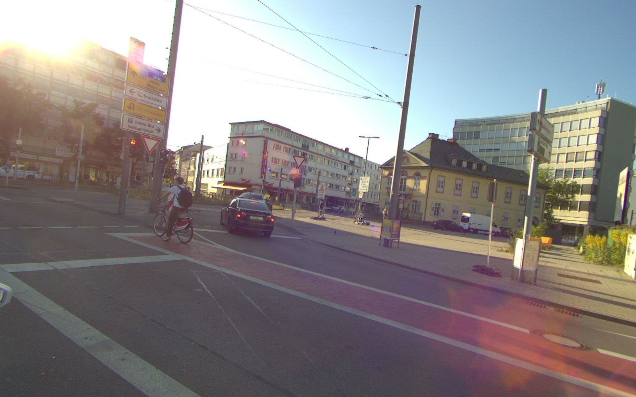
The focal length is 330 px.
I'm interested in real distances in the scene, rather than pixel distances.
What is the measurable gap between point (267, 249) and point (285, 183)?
61918 millimetres

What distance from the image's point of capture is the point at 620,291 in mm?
10400

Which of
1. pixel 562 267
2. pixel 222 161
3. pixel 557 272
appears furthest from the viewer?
pixel 222 161

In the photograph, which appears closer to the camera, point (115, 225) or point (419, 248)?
point (115, 225)

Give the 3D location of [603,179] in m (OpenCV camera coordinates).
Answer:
(55.54, -5.20, 64.01)

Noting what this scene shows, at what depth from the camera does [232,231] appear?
12.8m

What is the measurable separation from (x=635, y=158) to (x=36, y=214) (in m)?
93.9

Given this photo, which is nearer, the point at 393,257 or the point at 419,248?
the point at 393,257

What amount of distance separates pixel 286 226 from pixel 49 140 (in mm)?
48268

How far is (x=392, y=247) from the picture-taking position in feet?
49.6

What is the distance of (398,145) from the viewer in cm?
1499

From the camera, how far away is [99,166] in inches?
1894

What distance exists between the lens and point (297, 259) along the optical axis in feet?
30.6

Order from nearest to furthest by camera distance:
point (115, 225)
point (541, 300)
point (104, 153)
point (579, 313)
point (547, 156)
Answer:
point (579, 313), point (541, 300), point (547, 156), point (115, 225), point (104, 153)

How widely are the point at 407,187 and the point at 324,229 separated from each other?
1373 inches

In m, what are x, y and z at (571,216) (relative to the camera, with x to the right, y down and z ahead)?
(51.13, 1.74, 66.23)

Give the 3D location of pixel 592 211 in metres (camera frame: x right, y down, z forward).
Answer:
(53.43, 0.82, 64.03)

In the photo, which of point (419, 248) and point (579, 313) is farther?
point (419, 248)

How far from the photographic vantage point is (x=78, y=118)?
137ft

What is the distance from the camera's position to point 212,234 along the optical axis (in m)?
12.1

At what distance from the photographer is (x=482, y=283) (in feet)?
30.0

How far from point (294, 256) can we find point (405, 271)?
11.1ft

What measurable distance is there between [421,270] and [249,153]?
60972mm
